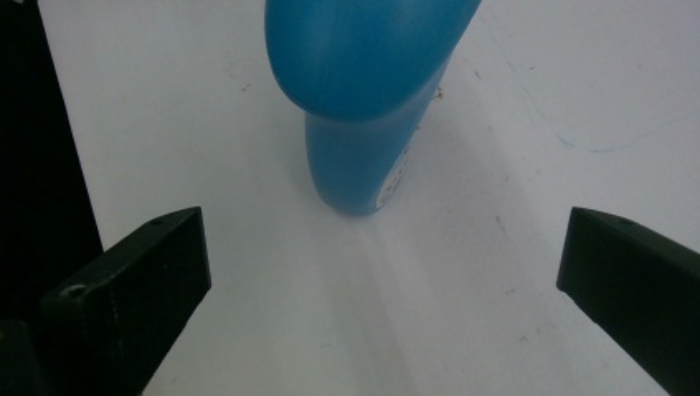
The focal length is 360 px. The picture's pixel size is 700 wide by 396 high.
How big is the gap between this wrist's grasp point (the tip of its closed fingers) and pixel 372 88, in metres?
0.04

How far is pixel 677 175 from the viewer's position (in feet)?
0.75

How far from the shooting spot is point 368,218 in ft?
0.75

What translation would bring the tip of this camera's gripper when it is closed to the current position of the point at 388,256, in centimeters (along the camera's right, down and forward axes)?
(1.5, 3.0, 10.9)

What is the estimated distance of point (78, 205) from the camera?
31.4 centimetres

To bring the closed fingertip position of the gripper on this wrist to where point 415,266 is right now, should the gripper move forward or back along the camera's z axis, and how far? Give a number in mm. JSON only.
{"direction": "forward", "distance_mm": 107}

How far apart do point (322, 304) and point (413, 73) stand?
0.537 ft

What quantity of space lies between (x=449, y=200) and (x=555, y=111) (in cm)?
9.8

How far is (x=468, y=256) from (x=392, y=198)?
0.06m

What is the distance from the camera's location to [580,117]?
0.788ft

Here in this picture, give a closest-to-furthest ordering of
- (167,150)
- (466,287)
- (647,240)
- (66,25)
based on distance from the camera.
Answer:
1. (647,240)
2. (466,287)
3. (167,150)
4. (66,25)

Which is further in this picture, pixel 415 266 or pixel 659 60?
pixel 659 60

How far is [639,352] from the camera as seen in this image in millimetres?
73

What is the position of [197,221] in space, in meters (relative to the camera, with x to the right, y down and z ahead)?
(-0.038, 0.006, 0.090)

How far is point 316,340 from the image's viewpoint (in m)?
0.21

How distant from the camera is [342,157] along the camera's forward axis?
0.14m

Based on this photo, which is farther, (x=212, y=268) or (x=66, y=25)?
(x=66, y=25)

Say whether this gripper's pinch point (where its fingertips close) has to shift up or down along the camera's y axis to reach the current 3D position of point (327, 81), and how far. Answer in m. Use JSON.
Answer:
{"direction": "up", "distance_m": 0.034}

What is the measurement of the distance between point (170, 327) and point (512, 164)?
0.719 feet

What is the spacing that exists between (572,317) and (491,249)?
0.06 meters

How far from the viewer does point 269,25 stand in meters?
0.09

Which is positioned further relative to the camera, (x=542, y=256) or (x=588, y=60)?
(x=588, y=60)

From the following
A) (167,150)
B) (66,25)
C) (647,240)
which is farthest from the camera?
(66,25)

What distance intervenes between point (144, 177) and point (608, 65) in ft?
1.07

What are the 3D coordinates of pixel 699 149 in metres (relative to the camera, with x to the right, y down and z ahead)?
(0.228, -0.031, 0.233)

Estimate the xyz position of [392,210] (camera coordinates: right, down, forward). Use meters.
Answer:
(0.027, 0.008, 0.229)

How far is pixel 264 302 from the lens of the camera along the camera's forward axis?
0.713ft
